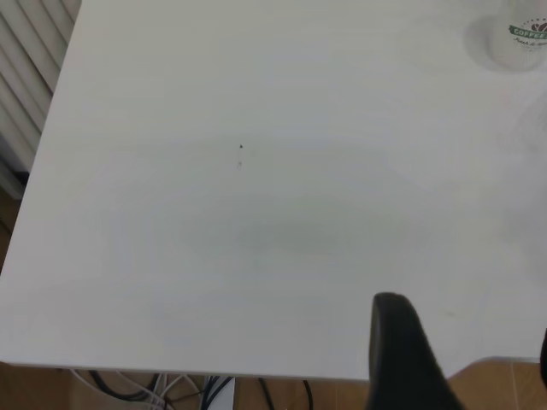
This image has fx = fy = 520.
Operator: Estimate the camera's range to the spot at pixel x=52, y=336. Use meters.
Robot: About 0.480 m
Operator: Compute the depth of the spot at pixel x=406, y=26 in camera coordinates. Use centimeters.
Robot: About 62.0 cm
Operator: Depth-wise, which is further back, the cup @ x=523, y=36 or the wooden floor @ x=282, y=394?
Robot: The wooden floor
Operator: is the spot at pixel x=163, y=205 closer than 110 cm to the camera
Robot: Yes
